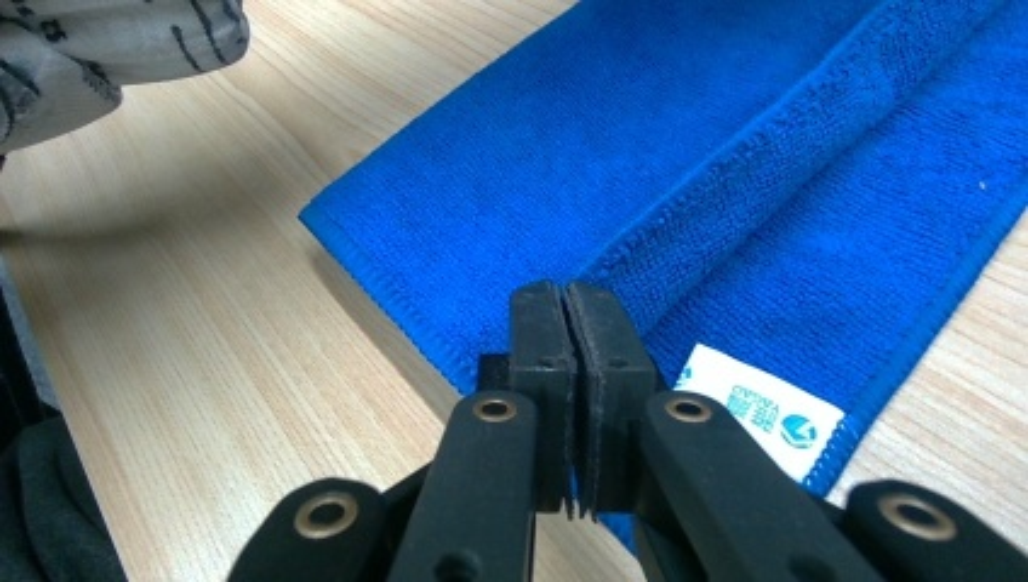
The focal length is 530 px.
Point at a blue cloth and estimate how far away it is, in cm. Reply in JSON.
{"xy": [740, 158], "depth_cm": 13.5}
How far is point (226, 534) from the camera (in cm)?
14.3
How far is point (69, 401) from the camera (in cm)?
17.7
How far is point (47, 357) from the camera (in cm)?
18.8
